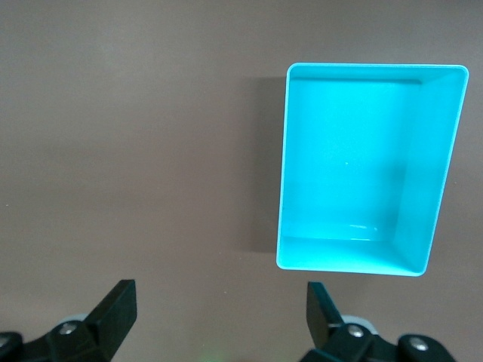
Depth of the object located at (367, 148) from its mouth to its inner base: 10.1 cm
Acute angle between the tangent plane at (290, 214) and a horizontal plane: 1 deg
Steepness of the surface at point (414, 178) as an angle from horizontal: 87 deg
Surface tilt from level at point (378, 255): 89 deg
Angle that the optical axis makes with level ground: 74 deg
